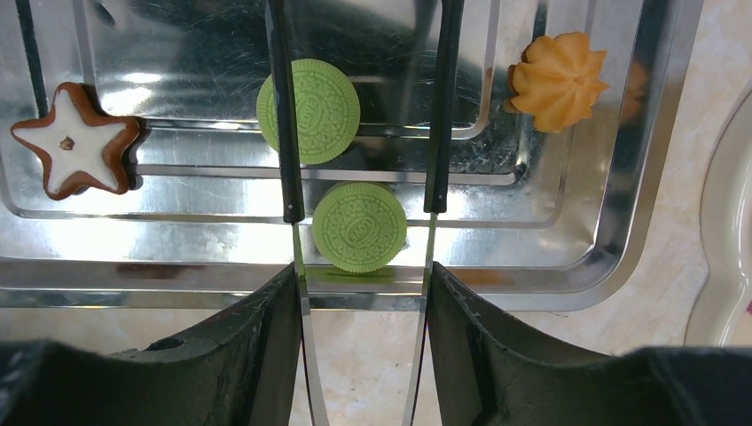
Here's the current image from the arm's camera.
Moving from the star cake @ (75, 151) to the orange swirl cake @ (557, 81), does the horizontal pixel coordinate increase? Return JSON.
Answer: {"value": "yes"}
Suppose you stand behind the camera facing the same way. Which shoulder, right or left, is the steel tray @ (620, 248) closer to? Return JSON.
Answer: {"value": "right"}
If objects are stored in an array ordered by image column, with index 0 at the left, which gets index 0: the star cake @ (75, 151) or the orange swirl cake @ (557, 81)? Return JSON.
Answer: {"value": "the star cake"}
Is it false that the steel tray @ (620, 248) sits right of the photo's centre? Return JSON.
Answer: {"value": "no"}
